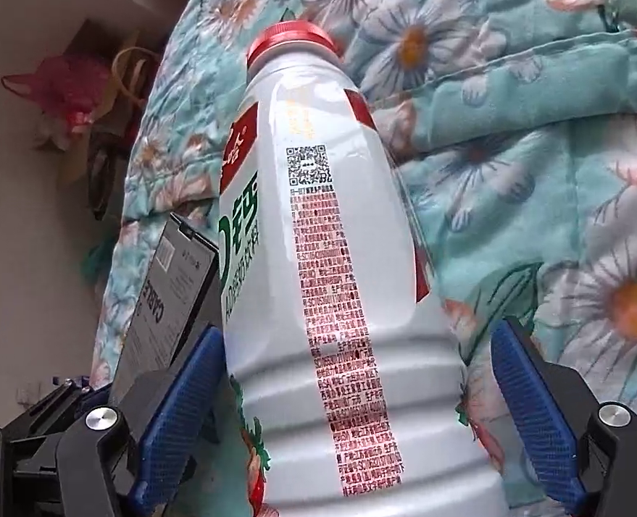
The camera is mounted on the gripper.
The camera's distance to the glossy white plastic bottle at pixel (342, 318) comes out to 9.9 centimeters.
Measured from the camera, the farther of the spot at pixel (271, 216) and the spot at pixel (151, 415) is the spot at pixel (271, 216).
The spot at pixel (299, 360) lies at roughly 9.6 centimeters from the camera.
The z-distance from the camera to the spot at pixel (634, 303) is 9.6 centimeters.
From where the picture was taken, the spot at pixel (435, 365) is about 9.7 centimeters away.
